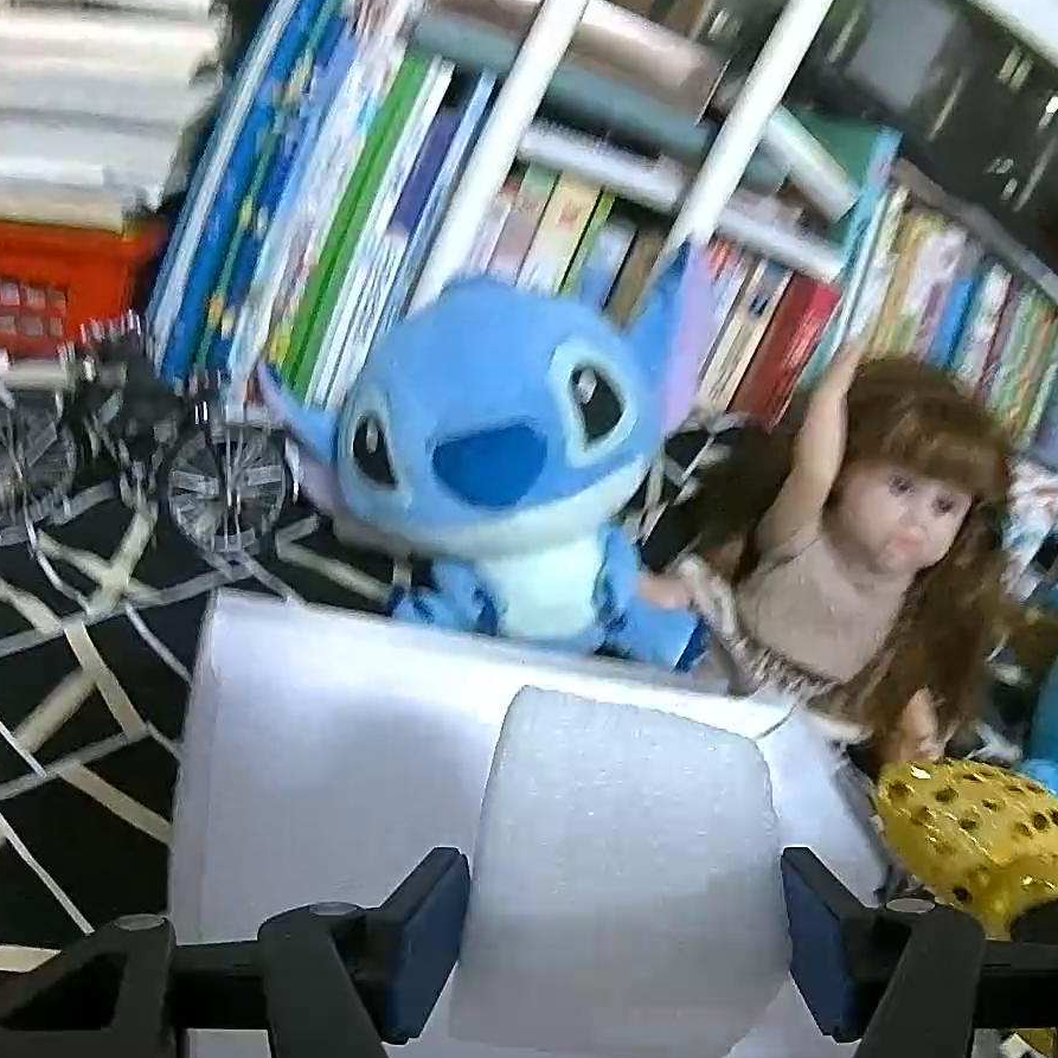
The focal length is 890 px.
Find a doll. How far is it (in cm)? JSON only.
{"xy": [845, 572], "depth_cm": 48.1}
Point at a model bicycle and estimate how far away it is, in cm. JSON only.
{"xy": [213, 472], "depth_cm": 40.5}
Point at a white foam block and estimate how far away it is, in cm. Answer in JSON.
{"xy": [628, 931], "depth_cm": 13.4}
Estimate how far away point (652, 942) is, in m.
0.134
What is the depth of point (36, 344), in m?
0.353
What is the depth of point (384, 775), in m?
0.343
